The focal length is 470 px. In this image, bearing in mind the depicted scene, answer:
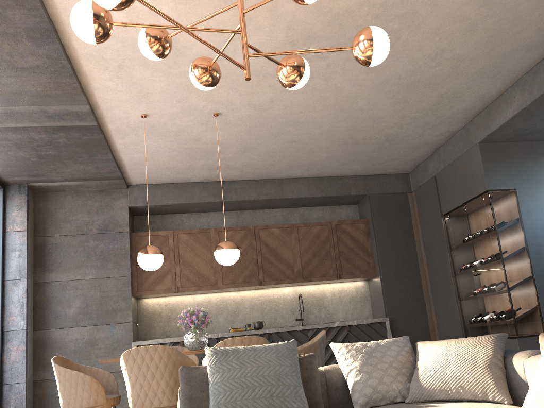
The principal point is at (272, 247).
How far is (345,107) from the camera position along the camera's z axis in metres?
4.82

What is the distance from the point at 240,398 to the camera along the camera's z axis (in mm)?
2346

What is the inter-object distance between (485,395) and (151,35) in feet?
8.42

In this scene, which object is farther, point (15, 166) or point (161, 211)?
point (161, 211)

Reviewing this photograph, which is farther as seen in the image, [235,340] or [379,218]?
[379,218]

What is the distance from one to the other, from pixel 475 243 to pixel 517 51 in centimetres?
220

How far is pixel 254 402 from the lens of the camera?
2338mm

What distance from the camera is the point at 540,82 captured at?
433cm

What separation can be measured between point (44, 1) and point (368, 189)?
16.0ft

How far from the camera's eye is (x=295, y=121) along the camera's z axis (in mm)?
5016

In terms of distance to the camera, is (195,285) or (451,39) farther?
(195,285)

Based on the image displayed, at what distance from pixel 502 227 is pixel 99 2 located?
470 centimetres

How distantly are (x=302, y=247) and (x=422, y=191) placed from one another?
1.87 metres

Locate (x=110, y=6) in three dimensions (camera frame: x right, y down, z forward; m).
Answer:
(-0.59, -0.87, 1.70)

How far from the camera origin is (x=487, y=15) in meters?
3.59

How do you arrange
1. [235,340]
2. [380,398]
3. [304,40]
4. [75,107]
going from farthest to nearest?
[75,107] → [304,40] → [235,340] → [380,398]

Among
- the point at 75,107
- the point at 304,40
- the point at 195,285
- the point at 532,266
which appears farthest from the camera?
the point at 195,285

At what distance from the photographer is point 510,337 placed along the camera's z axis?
498 centimetres

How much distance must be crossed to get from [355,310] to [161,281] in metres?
2.84

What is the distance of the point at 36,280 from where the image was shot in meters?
5.96

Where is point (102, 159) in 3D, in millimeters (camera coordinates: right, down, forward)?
(-1940, -1002, 5379)

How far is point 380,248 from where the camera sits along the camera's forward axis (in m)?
6.69

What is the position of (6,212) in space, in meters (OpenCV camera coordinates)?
(-3.26, -0.42, 5.76)
